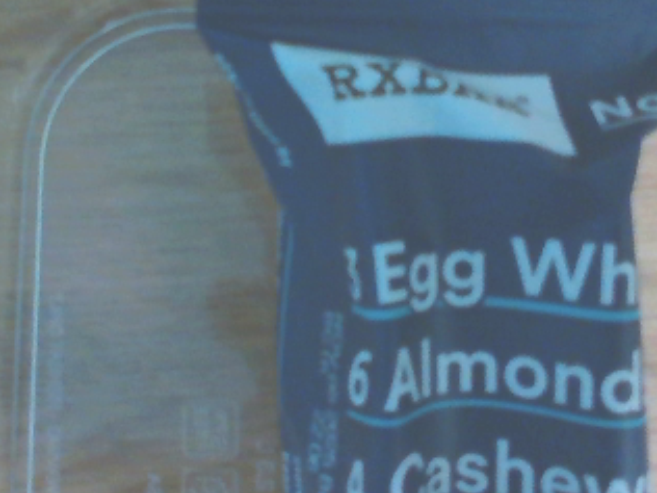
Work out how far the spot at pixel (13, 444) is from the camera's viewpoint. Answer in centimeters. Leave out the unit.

18.2

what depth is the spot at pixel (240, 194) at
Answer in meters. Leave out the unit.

0.187

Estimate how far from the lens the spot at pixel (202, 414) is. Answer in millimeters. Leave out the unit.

185

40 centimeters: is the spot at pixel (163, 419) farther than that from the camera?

no

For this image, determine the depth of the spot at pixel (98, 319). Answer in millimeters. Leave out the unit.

184

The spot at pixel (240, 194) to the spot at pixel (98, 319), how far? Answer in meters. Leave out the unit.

0.028

